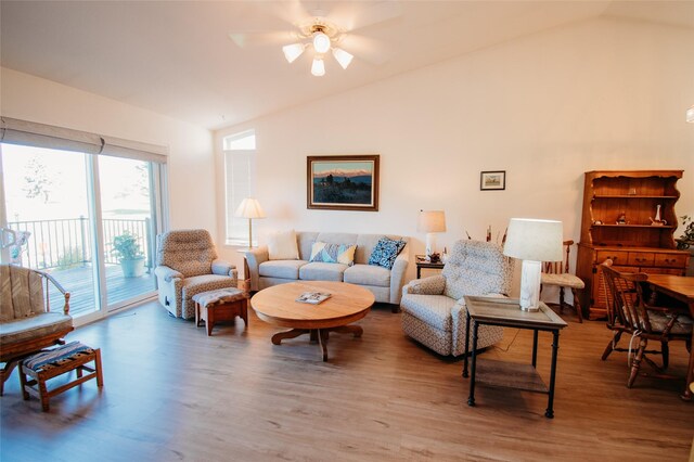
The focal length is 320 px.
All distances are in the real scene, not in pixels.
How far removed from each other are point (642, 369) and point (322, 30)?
3.91 metres

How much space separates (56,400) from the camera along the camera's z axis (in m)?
2.26

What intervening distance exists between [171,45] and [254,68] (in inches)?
34.3

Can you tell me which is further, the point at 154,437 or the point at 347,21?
the point at 347,21

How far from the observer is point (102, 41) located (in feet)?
8.81

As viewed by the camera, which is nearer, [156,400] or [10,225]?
[156,400]

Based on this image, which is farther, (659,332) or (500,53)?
(500,53)

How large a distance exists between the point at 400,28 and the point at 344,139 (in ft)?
6.21

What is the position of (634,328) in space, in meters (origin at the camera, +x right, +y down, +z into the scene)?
(2.33, 0.78, 2.58)

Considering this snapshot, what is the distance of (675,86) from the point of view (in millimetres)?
3795

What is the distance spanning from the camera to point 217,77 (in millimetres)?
3625

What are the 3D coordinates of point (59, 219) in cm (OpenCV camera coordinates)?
(-314, -12, 349)

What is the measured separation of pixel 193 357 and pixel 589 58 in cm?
557

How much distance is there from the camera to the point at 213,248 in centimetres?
436

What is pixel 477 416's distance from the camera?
2.13 meters

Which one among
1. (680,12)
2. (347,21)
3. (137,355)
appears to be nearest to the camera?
(347,21)

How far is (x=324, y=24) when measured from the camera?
2426mm

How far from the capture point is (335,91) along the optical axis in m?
4.80

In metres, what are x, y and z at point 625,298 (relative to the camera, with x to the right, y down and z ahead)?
(2.25, 0.55, 2.59)

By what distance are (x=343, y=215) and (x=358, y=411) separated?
325cm

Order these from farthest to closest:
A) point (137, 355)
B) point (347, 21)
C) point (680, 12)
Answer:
point (680, 12)
point (137, 355)
point (347, 21)

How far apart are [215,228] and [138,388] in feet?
11.5

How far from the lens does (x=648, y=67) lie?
151 inches
